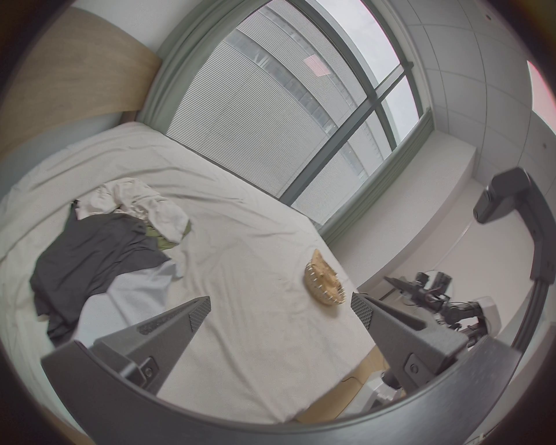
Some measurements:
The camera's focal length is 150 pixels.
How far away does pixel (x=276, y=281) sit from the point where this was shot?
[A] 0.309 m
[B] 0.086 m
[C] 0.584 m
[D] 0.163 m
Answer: C
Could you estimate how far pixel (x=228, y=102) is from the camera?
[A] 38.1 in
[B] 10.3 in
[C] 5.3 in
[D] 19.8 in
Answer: A
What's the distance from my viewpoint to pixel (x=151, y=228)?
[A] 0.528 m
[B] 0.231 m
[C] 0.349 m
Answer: C
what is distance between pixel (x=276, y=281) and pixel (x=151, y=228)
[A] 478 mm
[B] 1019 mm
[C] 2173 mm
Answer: A
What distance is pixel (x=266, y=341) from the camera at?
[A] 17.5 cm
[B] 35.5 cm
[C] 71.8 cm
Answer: B
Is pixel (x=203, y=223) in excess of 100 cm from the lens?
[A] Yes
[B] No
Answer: B
